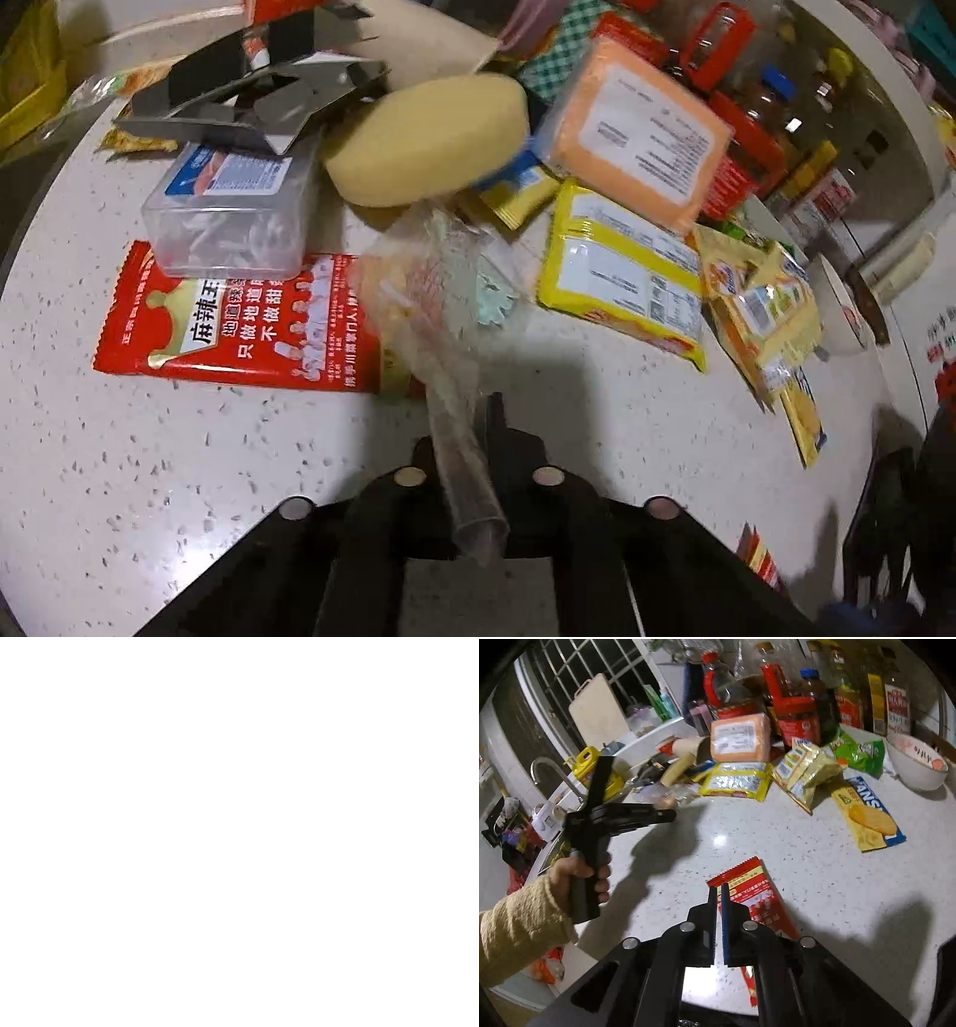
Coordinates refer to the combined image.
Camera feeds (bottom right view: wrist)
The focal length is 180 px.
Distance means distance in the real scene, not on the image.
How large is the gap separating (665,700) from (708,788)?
16.03 inches

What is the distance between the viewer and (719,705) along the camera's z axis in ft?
0.941

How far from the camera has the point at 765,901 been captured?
6.19 inches

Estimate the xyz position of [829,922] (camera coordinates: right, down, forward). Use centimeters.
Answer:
(9.7, 6.7, 12.9)

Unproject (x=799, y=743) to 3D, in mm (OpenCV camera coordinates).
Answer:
(109, -138, 203)

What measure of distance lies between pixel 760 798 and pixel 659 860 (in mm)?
174

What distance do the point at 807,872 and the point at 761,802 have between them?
0.126 metres

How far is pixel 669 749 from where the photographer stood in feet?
1.542

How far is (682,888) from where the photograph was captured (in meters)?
0.212

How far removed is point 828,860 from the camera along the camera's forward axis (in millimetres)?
165

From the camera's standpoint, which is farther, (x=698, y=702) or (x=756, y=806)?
(x=698, y=702)

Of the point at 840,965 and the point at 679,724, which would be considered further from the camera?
the point at 679,724

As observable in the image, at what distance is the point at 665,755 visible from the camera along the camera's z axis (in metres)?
0.371

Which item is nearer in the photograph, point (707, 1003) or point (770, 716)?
point (707, 1003)

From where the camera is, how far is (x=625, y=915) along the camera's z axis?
21.7cm

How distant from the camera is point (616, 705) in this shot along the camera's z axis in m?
0.488

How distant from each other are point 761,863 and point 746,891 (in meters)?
0.040
